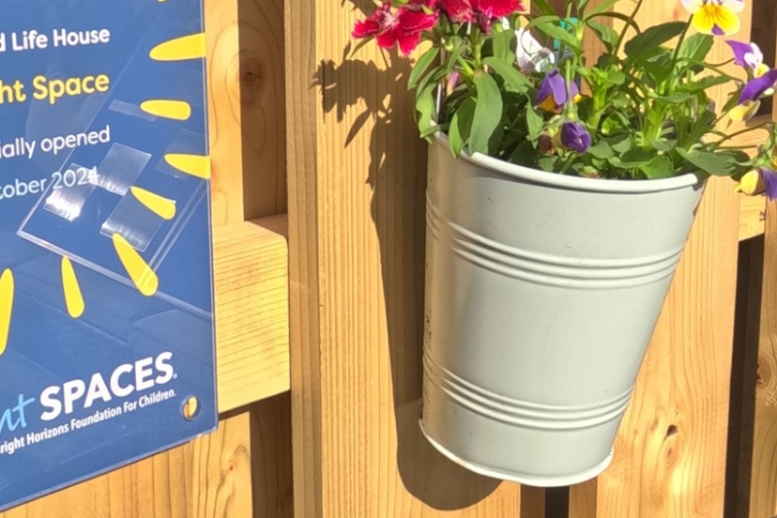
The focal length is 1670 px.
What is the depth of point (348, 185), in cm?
92.2
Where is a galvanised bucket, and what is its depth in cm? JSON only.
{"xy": [541, 311], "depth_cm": 86.3}
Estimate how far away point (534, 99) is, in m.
0.849
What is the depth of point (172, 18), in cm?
83.6
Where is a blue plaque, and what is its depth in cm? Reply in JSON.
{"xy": [3, 178], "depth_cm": 78.6}
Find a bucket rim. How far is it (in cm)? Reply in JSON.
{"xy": [571, 180], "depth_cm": 82.3}
